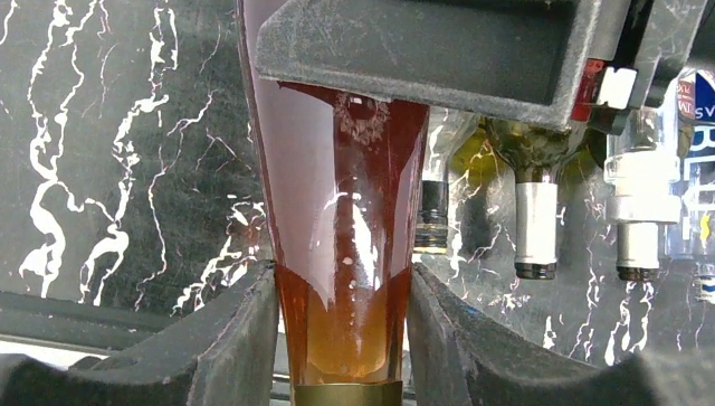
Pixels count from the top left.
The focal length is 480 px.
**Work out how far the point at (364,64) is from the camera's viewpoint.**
11.4 centimeters

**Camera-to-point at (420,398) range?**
11.8 centimeters

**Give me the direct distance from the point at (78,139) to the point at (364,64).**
28.7 centimeters

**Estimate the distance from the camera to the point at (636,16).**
12.3 centimeters

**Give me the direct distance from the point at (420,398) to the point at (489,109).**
7.1 centimeters

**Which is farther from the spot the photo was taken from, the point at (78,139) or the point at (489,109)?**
the point at (78,139)

